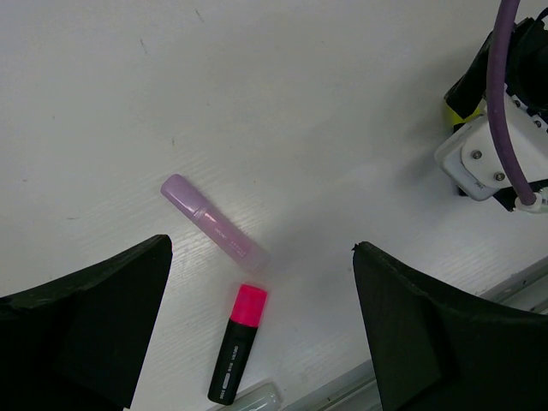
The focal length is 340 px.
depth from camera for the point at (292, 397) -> 30.8 centimetres
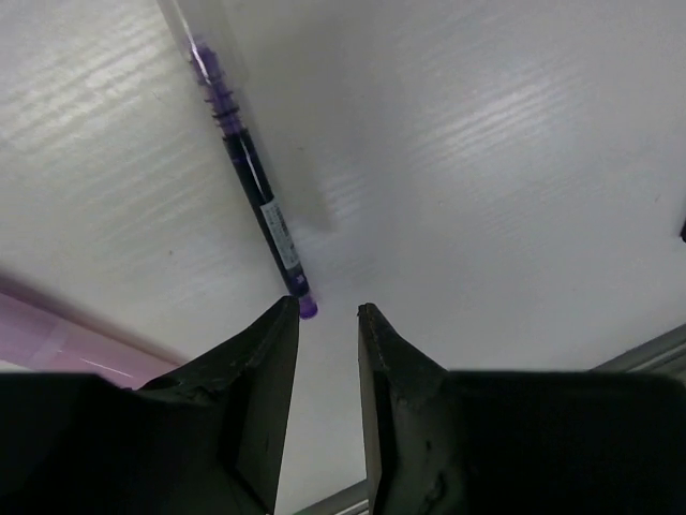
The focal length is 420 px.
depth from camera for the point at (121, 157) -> 14.2 centimetres
